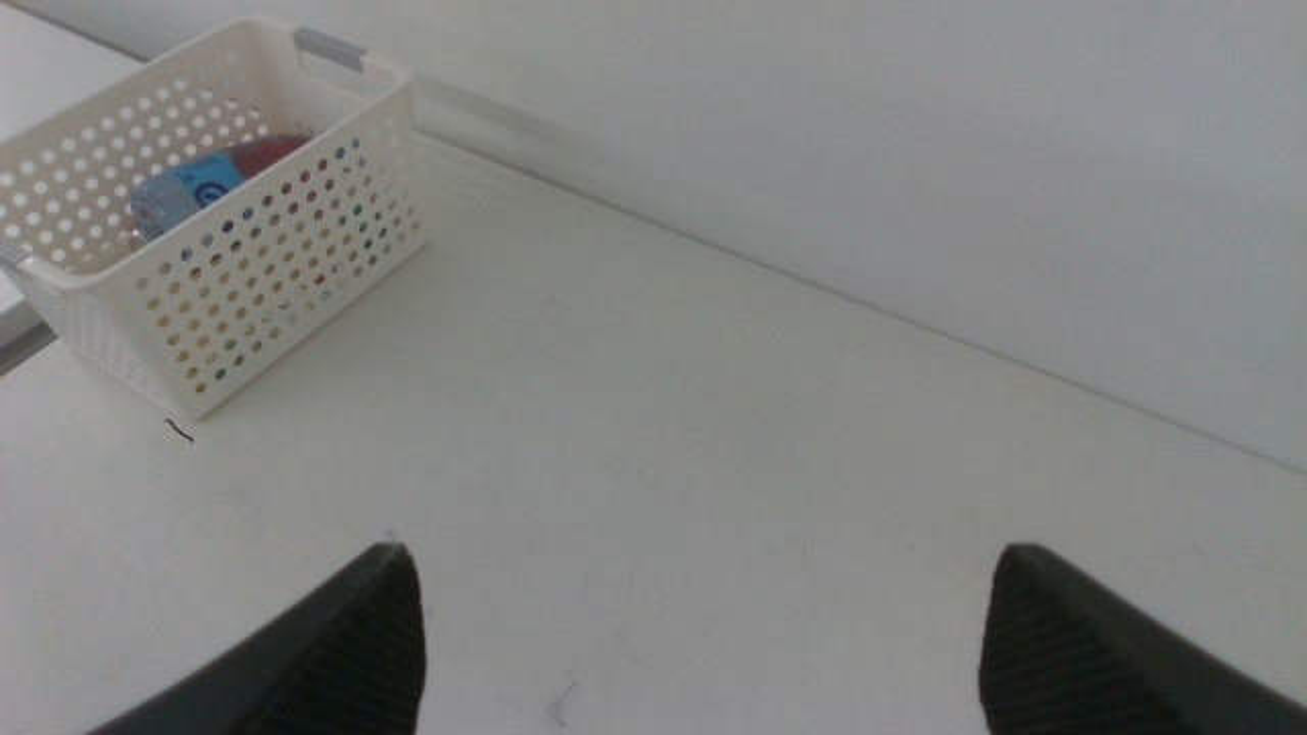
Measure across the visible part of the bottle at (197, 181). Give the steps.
Real size ≈ 12.0 cm
Endpoints: (136, 218), (274, 135)
Size in the image = √((274 − 136)² + (218 − 135)²) = 161 px
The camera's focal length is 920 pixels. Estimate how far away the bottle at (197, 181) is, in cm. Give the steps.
Distance from the camera = focal length × real size / size in the image = 920 × 12.0 / 161 = 68.6 cm
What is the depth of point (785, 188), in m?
0.666
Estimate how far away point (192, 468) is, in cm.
60.4
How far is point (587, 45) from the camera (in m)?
0.686
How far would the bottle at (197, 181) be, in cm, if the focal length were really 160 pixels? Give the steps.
Distance from the camera = focal length × real size / size in the image = 160 × 12.0 / 161 = 11.9 cm
